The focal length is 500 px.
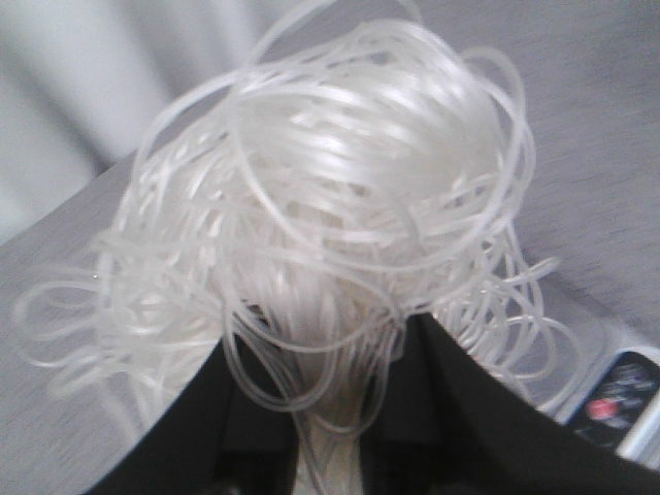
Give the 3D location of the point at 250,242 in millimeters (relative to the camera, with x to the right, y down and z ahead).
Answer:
(-17, 4, 107)

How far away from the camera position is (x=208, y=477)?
0.063 meters

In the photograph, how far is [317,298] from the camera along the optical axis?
101mm

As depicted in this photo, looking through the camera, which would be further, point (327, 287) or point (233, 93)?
point (233, 93)

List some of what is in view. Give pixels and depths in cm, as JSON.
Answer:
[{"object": "vermicelli", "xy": [331, 205], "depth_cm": 10.8}, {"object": "scale", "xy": [623, 397], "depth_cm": 32.0}]

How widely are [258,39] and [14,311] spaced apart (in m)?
0.372

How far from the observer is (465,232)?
123mm

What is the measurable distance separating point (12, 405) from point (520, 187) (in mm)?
457

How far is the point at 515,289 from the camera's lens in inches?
14.42

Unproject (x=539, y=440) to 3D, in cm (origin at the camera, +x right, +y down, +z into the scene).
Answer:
(2.7, 2.8, 6.6)

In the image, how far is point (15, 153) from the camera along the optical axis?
1.488ft

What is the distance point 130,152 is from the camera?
54.6 centimetres

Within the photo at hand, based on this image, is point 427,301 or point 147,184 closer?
point 427,301

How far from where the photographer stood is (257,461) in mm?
71

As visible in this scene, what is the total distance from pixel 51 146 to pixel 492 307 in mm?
416

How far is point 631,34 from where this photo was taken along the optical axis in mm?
510

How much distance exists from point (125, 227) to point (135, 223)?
0.011 m

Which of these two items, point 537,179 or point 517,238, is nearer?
point 517,238
